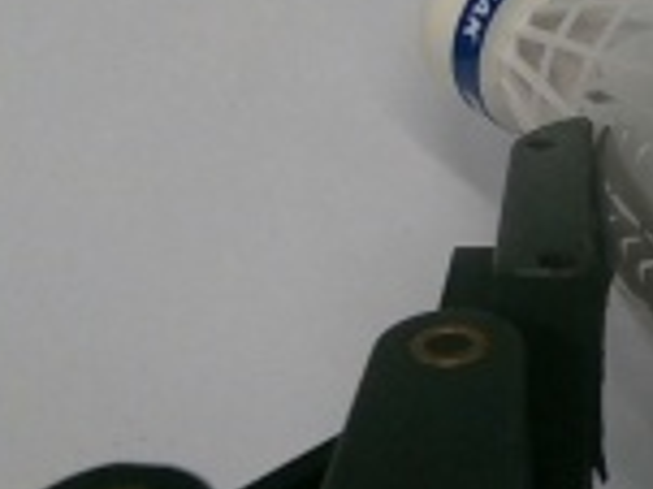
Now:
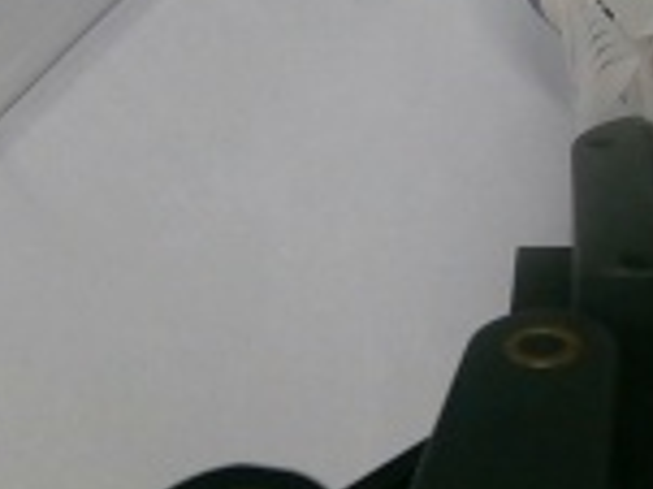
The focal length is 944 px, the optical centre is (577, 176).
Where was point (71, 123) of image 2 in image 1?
out of view
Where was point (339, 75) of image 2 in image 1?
out of view
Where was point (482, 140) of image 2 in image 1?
out of view
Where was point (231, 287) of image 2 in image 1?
out of view
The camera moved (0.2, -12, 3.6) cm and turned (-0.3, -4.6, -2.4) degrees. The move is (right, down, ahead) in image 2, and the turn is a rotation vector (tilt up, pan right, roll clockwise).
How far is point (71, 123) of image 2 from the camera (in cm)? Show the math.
Match in image 1: out of view, so can't triangulate
Estimated depth ≈ 19.4 cm
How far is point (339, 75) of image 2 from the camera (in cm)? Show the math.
Match in image 1: out of view, so can't triangulate
Estimated depth ≈ 18.2 cm
